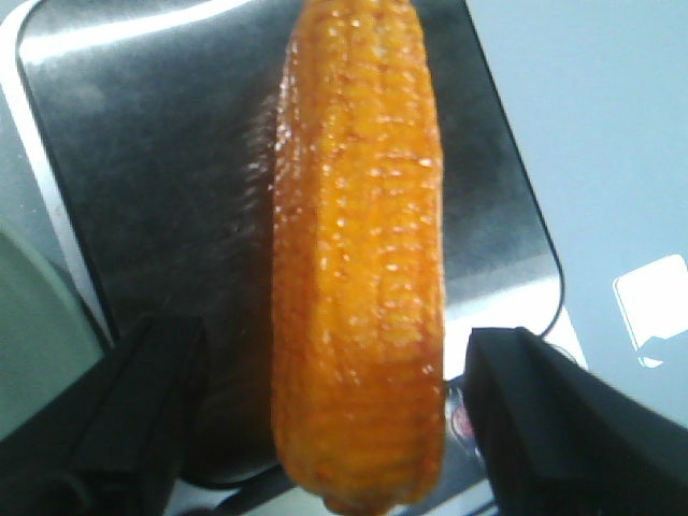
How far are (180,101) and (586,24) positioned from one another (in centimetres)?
20.1

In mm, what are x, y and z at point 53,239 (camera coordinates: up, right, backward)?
(-1, -78, -143)

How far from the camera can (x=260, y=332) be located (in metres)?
0.143

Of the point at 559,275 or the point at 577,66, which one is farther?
the point at 577,66

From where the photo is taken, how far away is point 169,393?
85 mm

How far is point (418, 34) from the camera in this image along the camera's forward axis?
127mm

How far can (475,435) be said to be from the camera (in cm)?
10.8

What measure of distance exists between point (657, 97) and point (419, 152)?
0.202 m

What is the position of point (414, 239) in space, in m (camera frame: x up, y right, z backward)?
(-0.001, 0.015, -0.111)

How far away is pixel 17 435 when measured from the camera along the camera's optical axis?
0.073m

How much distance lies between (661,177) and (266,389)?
21.5 centimetres

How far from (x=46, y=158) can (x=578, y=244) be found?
0.203 metres

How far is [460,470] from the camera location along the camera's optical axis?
0.562ft

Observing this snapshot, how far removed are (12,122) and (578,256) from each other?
0.214 m

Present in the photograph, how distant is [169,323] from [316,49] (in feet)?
0.218

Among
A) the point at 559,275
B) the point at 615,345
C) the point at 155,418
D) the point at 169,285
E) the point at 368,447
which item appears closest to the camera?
the point at 155,418

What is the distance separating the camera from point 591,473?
74 millimetres

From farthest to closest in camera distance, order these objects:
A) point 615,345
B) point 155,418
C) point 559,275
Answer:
point 615,345
point 559,275
point 155,418

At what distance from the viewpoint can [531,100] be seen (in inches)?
9.17

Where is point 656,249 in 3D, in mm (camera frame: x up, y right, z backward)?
(-7, 143, -245)

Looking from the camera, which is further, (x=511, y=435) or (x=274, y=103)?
(x=274, y=103)

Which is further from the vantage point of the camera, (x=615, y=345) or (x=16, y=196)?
(x=615, y=345)

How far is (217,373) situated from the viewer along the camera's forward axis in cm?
13.8
